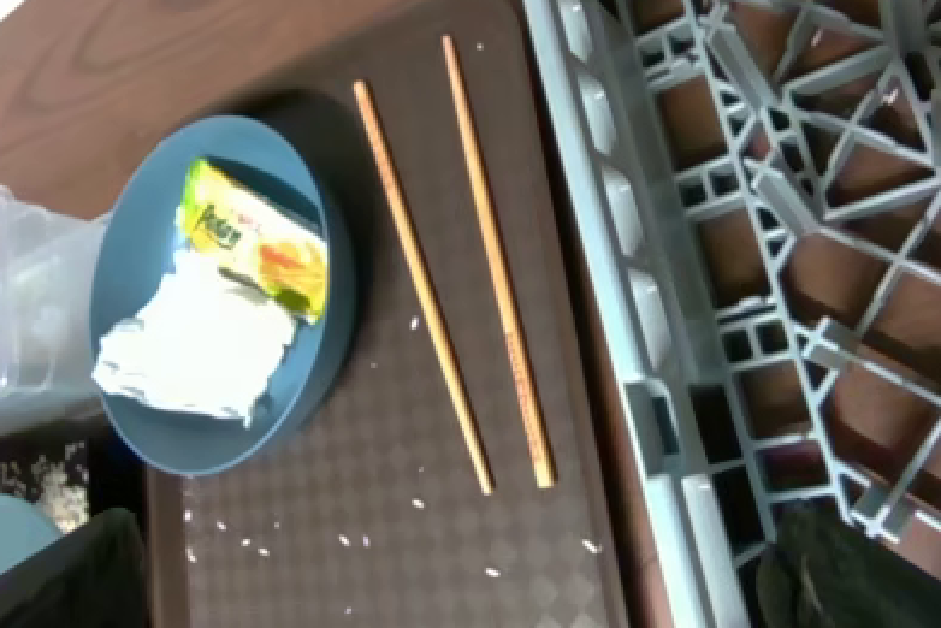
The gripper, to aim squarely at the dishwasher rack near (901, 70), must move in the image up.
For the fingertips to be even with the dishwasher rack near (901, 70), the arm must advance 221 mm.
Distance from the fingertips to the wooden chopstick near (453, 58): 357 mm.
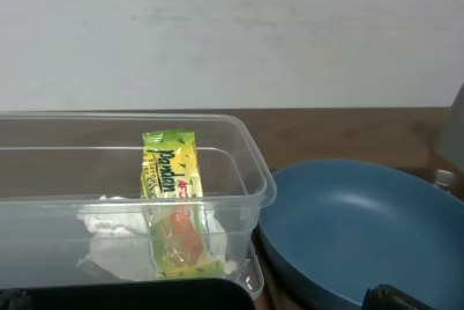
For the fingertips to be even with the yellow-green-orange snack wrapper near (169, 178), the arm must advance 210 mm.
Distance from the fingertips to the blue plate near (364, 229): 323 mm.
